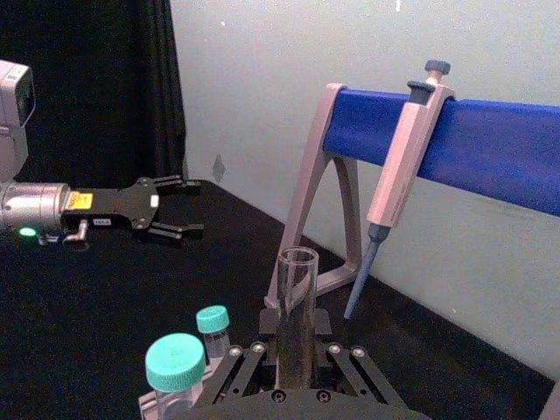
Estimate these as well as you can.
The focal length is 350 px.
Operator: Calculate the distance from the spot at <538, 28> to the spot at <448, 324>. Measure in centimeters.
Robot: 32.6
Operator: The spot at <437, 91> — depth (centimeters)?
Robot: 26.2
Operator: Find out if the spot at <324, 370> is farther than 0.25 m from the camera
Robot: No.
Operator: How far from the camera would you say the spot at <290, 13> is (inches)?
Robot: 21.8
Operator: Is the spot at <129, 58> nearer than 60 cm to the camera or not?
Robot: No.
